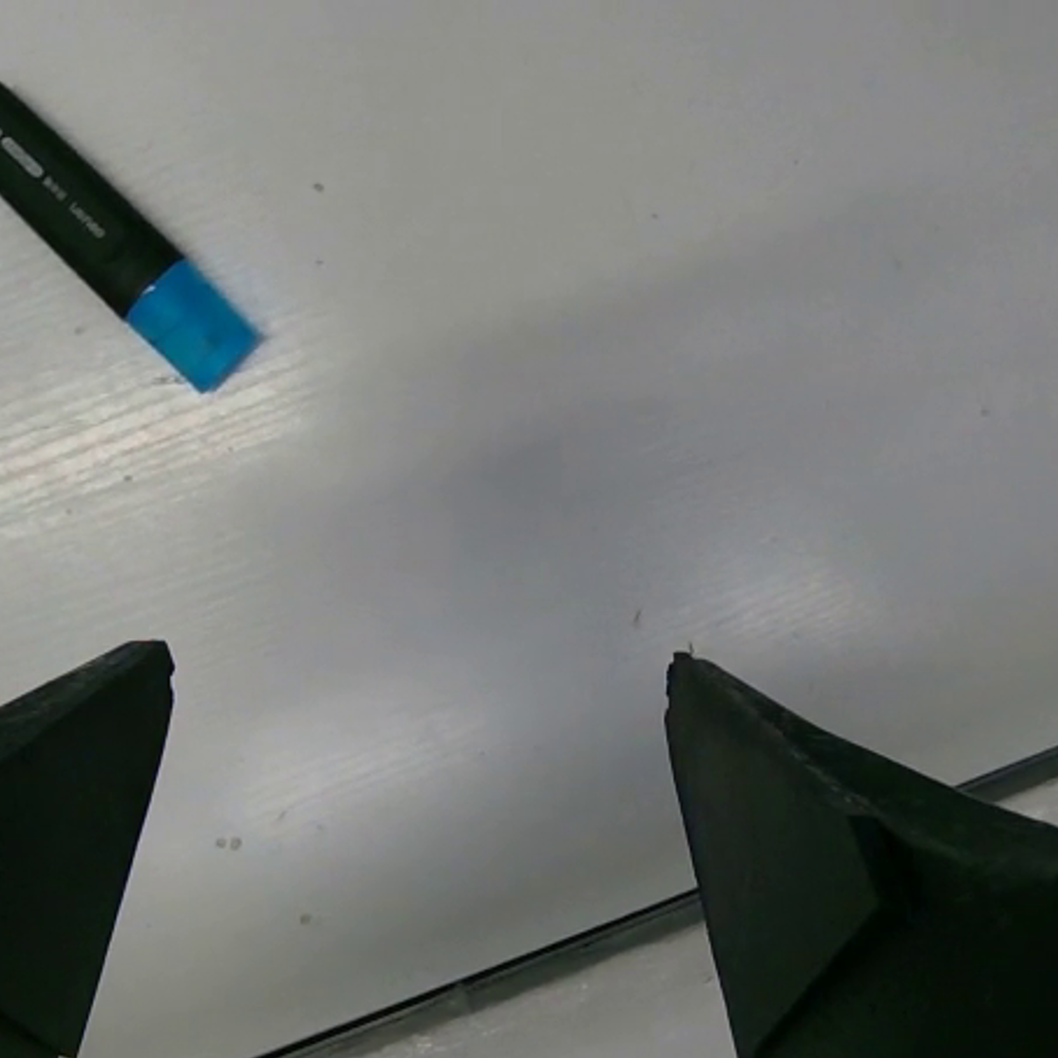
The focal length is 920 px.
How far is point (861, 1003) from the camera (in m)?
0.078
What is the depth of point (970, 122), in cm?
30.5
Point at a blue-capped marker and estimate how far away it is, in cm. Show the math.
Pixel: (54, 187)
Opposite edges: (69, 265), (129, 206)
Size in pixels = √((129 − 69)² + (265 − 206)²) = 84 px
Physical size ≈ 2.5 cm
Depth = focal length × physical size ÷ size in pixels = 920 × 2.5 ÷ 84 = 27.4 cm
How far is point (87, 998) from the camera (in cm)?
12.0
